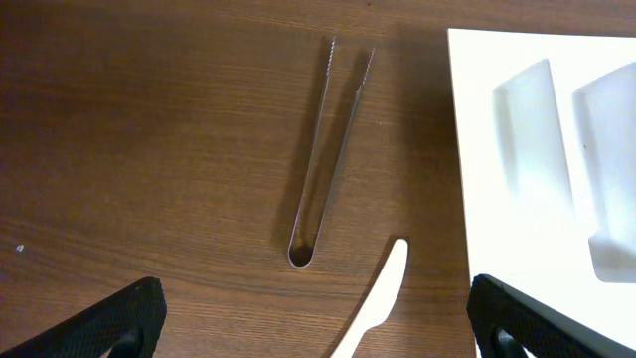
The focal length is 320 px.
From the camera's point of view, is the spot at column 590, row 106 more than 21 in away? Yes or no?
No
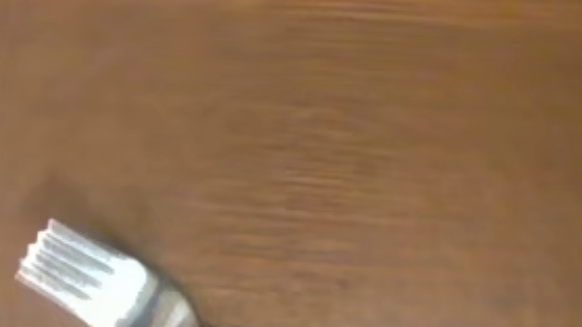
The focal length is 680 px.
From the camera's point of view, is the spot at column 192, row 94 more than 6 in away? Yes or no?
Yes
